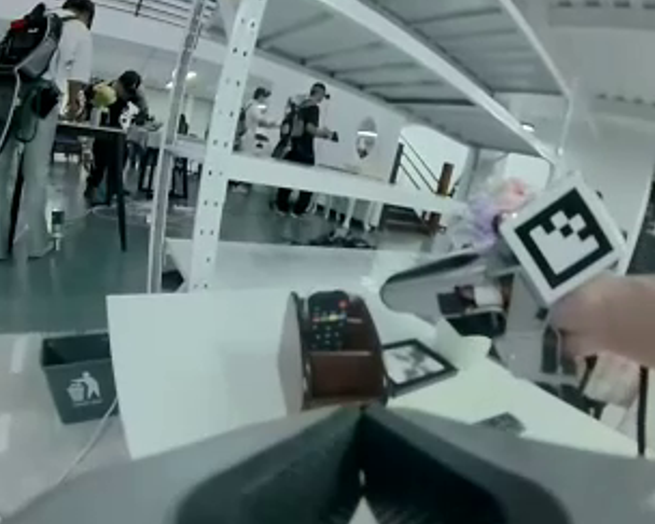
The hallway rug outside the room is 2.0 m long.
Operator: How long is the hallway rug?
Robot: The hallway rug is 2.0 m long.
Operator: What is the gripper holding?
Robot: Nothing.
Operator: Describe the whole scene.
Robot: A white table holds a brown organizer with a dark remote in it, next to a black-framed picture. On the right is a device with a black-and-white square marker and part of a hand, and a dark bin stands on the floor to the left. Behind a white metal shelf frame, several people stand in a large room.
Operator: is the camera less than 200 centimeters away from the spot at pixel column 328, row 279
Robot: yes
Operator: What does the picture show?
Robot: A gripper's view of a white table with a brown organizer and a framed picture, with people in the room behind.
